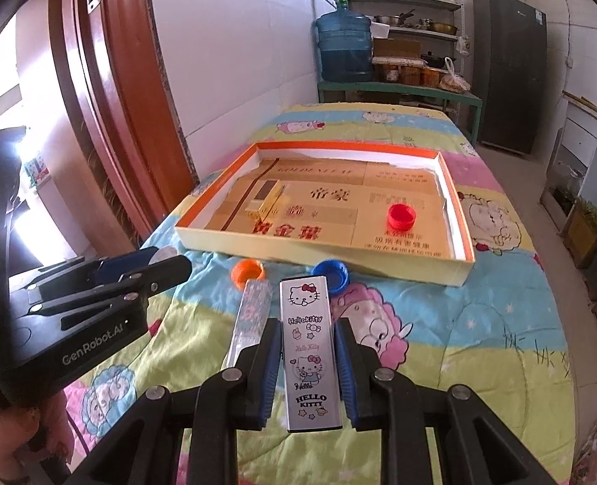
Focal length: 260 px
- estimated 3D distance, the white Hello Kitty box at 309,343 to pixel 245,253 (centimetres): 15.5
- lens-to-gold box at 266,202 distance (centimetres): 29.5
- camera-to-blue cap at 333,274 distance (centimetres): 22.0
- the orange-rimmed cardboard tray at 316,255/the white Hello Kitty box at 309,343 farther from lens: orange-rimmed cardboard tray
